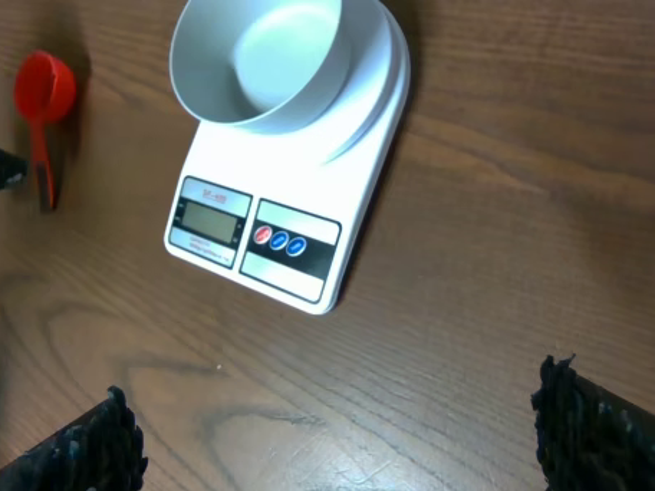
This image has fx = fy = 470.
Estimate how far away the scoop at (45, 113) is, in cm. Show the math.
Physical size ≈ 15.1 cm
Edge pixels: (45, 52), (45, 210)
Apparent size = 210 − 52 = 158 px
Depth = focal length × physical size ÷ apparent size = 470 × 15.1 ÷ 158 = 44.9 cm
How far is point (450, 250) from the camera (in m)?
0.29
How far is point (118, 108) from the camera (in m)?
0.44
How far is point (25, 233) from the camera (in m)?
0.46
